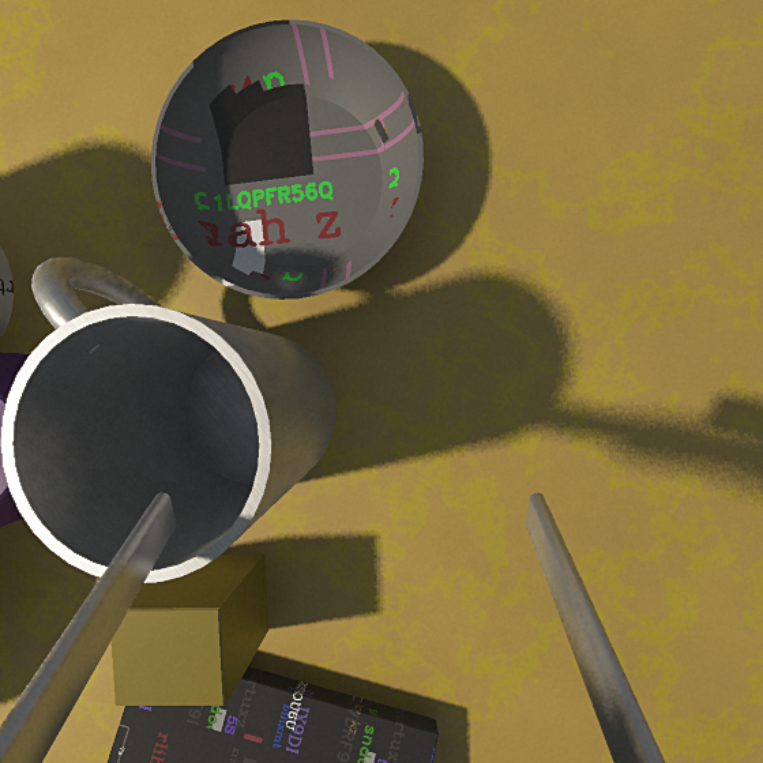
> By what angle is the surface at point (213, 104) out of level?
~51°
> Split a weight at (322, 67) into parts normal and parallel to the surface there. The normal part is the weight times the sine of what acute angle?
~40°
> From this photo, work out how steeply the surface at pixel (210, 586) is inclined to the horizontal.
~90°
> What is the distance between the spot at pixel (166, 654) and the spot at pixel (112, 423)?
~3 inches
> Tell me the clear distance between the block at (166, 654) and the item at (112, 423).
~1 inch
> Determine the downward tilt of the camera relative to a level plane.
~86°
